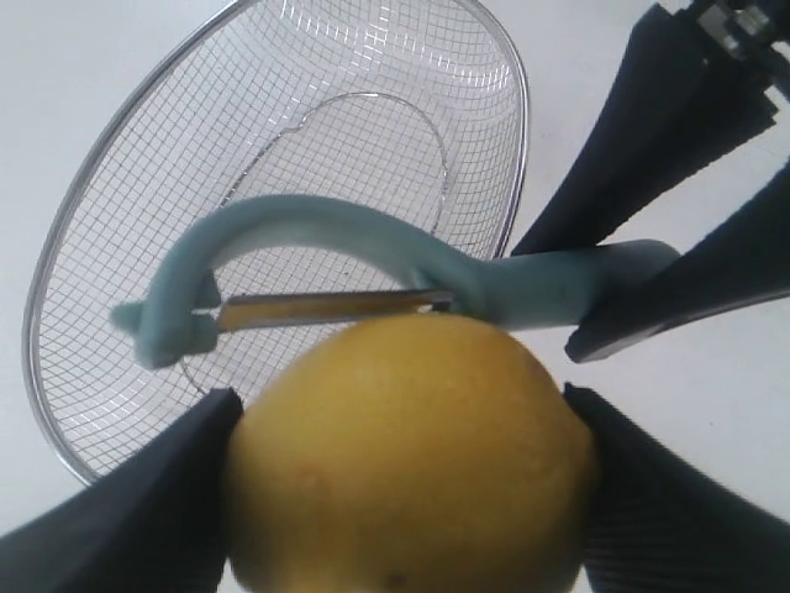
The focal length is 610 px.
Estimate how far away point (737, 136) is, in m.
0.143
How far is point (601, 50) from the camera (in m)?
0.386
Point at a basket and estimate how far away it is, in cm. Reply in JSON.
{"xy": [372, 74], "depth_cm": 37.6}
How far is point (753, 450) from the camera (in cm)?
29.8
